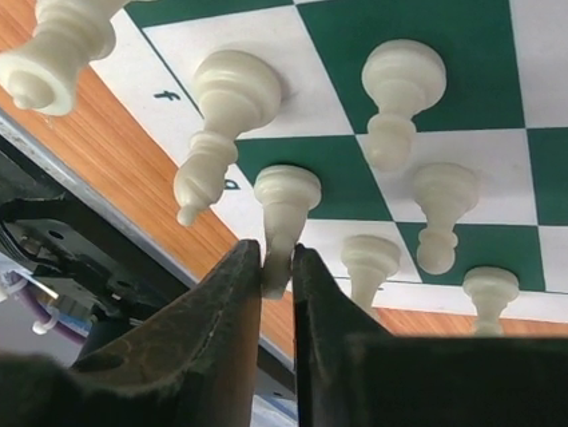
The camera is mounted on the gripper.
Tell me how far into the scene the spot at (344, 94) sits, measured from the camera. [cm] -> 12.1 centimetres
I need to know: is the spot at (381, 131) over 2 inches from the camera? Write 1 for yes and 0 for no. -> 1
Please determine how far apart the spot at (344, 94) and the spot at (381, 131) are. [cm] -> 2.2 centimetres
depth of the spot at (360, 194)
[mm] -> 153 millimetres
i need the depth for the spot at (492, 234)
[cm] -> 15.1 centimetres
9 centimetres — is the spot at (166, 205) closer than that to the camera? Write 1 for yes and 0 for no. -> 0
